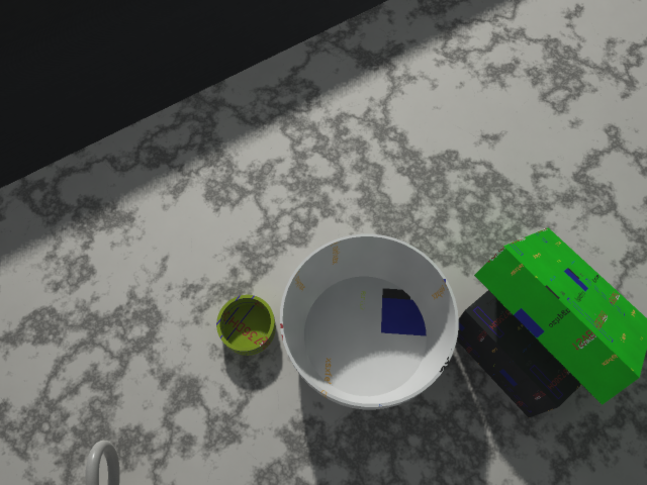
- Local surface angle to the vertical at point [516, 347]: 90°
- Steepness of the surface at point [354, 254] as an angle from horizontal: 79°
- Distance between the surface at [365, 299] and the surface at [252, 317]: 5 inches
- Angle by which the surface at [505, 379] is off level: 90°
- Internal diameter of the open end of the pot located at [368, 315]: 6 inches
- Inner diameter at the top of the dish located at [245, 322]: 2 inches
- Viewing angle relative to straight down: 23°
